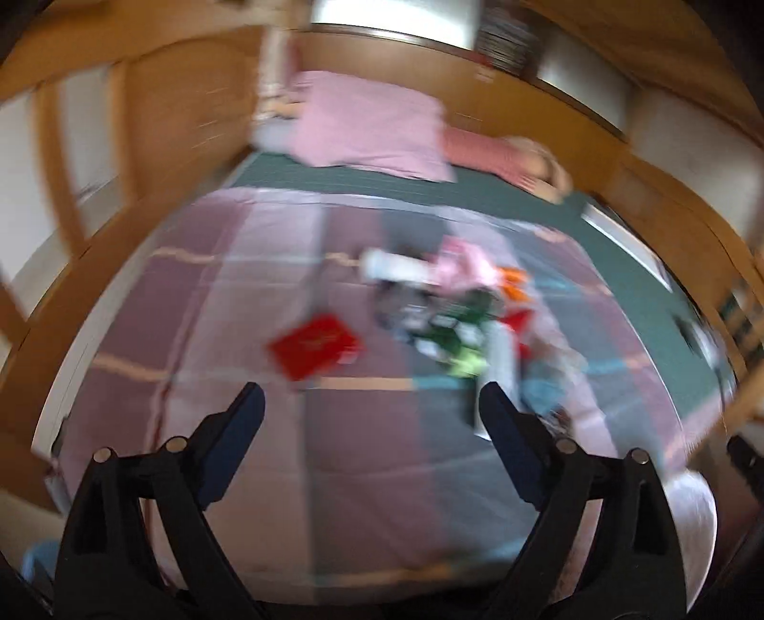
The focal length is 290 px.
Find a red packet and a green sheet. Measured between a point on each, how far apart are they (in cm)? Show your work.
Red packet: pixel (313, 346), depth ~ 29.0 cm
Green sheet: pixel (478, 191), depth ~ 78.4 cm
Difference in the image plane ~ 54.0 cm
Depth difference = 78.4 - 29.0 = 49.4 cm
Straight-line distance = sqrt(difference in the image plane**2 + depth difference**2) = sqrt(54.0**2 + 49.4**2) = 73.2 cm
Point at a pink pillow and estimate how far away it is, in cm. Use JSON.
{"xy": [372, 123], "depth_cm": 71.9}
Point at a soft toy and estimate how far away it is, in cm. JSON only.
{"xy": [535, 162], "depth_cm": 93.0}
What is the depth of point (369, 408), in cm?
27.2
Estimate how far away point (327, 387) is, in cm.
28.0
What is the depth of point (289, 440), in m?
0.233
